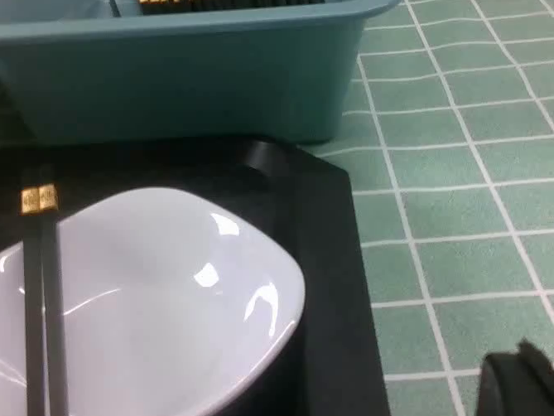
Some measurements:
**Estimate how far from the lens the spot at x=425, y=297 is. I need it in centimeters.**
Maybe 32.6 cm.

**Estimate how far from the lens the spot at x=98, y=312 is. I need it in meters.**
0.319 m, roughly.

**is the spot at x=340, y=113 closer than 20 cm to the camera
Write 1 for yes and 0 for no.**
0

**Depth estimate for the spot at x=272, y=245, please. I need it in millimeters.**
315 mm, roughly.

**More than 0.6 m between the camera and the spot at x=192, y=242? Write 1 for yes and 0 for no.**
0

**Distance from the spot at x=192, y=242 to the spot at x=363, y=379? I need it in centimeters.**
About 10.9 cm, straight-line.

